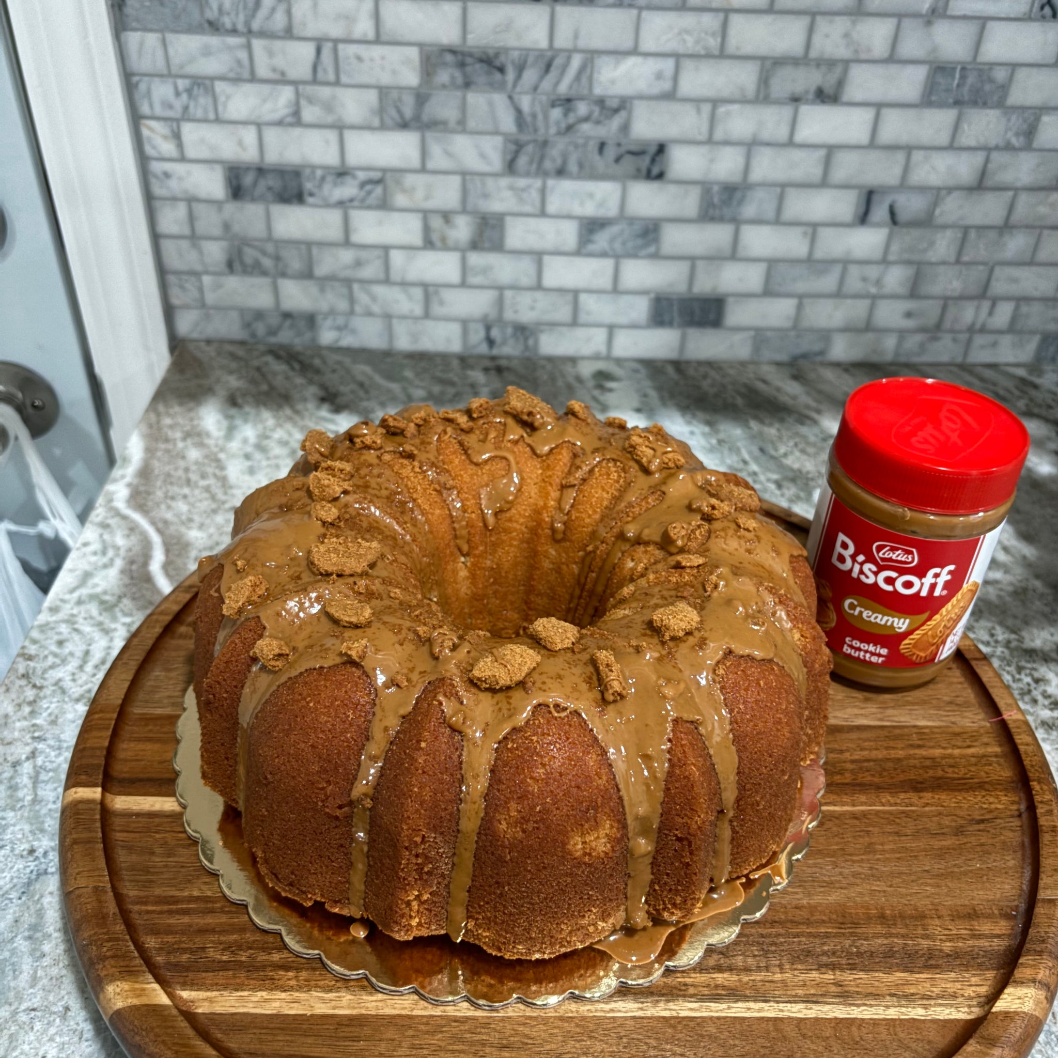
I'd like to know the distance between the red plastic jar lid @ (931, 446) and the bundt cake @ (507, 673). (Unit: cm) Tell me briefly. Straight line: 21.0 centimeters.
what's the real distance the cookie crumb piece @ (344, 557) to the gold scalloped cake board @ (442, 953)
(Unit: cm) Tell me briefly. The distance is about 15.9 centimeters.
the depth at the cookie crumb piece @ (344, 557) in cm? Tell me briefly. Close to 67.7 centimeters.
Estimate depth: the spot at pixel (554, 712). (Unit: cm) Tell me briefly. Looks like 62.5 centimeters.
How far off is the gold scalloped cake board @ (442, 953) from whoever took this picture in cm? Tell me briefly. Somewhere near 64.5 centimeters.
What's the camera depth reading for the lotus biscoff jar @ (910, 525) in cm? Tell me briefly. 70.5 centimeters, roughly.
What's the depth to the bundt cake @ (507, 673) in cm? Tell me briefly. 62.6 centimeters.
